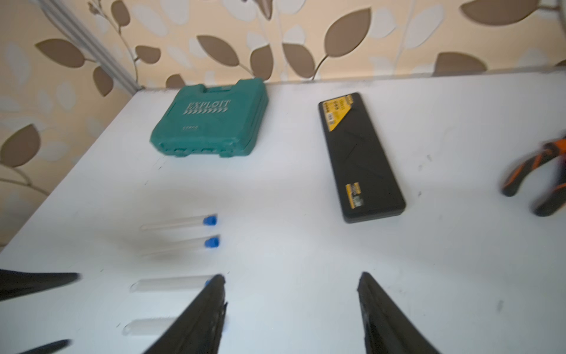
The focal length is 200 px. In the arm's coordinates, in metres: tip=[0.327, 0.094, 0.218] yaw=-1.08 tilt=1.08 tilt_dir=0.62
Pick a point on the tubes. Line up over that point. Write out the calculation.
Tubes: at (178, 222)
Where the gripper would land: (324, 308)
Error right in the image ≈ -0.267 m
Error up in the image ≈ 0.128 m
Image right, in the arm's axes = (cos(yaw), sin(yaw)) = (cos(-1.08), sin(-1.08)) = (0.471, -0.882)
Image up, in the arm's axes = (-sin(yaw), cos(yaw)) = (0.882, 0.471)
Move = error right * image right + error up * image up = -0.267 * (0.471, -0.882) + 0.128 * (0.882, 0.471) = (-0.013, 0.296) m
New position = tip + move = (0.327, 0.094) + (-0.013, 0.296) = (0.314, 0.390) m
Distance to move = sqrt((-0.013)^2 + 0.296^2) = 0.296 m
Lined up before moving (within 0.02 m)? 0.296 >= 0.02, so no
